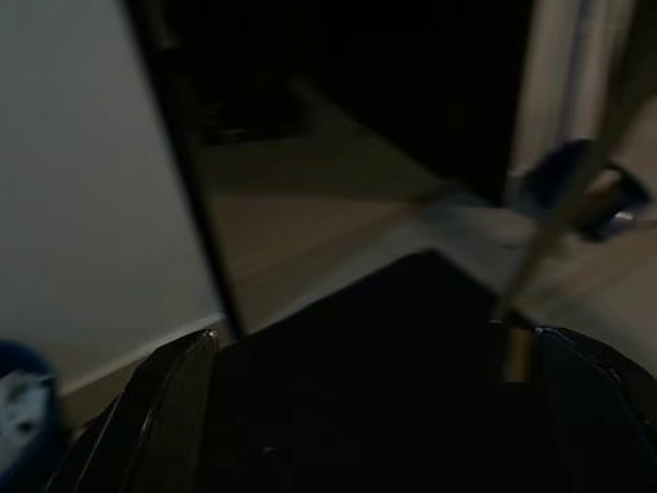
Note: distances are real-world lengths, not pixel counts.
From pixel column 144, row 10, how far is pixel column 136, row 24? Roughly is fine.
Approx. 0.03 m
Check: pixel column 70, row 477 nearer than 0.1 m to camera?
Yes
From this vantage point, how far off is pixel column 147, row 376? Roughly is fine.
Approx. 0.08 m
which is nearer, pixel column 141, row 468 or pixel column 144, row 10
Pixel column 141, row 468
Please tell me the depth of pixel column 148, row 157 as seen from the camera. Roughly is fine.
Approx. 0.89 m
If I'm looking through this camera, how far away is pixel column 136, row 24? Roughly is fine.
Approx. 0.81 m
Along the viewing direction, how far away is pixel column 109, row 206? Roughly is fine.
Approx. 0.89 m
Between pixel column 147, row 376 and pixel column 141, row 468, what's the distance? Roughly is fine.
Approx. 0.02 m
